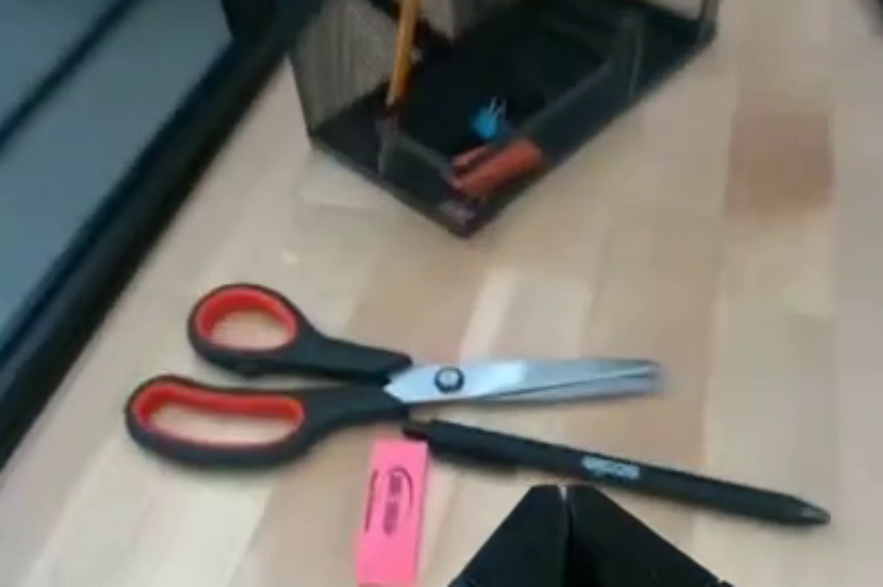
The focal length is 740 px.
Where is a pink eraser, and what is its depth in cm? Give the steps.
Location: (388, 554)
Edge pixels: (385, 585), (399, 440)
Apparent span = √((399 - 385)² + (585 - 440)²) = 146 px
Actual span ≈ 5.0 cm
Distance from the camera = focal length · actual span / apparent span = 740 · 5.0 / 146 = 25.3 cm
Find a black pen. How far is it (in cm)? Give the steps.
Location: (458, 442)
Edge pixels: (402, 431), (829, 516)
Apparent span = √((829 - 402)² + (516 - 431)²) = 435 px
Actual span ≈ 14.6 cm
Distance from the camera = focal length · actual span / apparent span = 740 · 14.6 / 435 = 24.8 cm
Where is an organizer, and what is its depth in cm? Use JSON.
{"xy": [540, 55], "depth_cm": 34.6}
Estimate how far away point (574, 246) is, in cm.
31.7
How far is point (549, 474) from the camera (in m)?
0.26
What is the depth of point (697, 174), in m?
0.34
